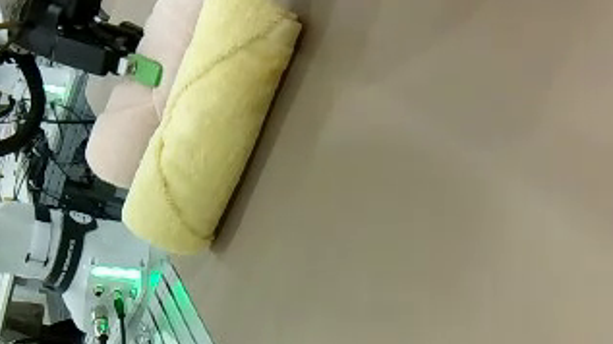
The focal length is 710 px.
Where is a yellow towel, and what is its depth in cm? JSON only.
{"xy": [240, 47], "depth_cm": 50.1}
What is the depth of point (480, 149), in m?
0.341
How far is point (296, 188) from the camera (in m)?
0.489
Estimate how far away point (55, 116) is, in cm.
208.6
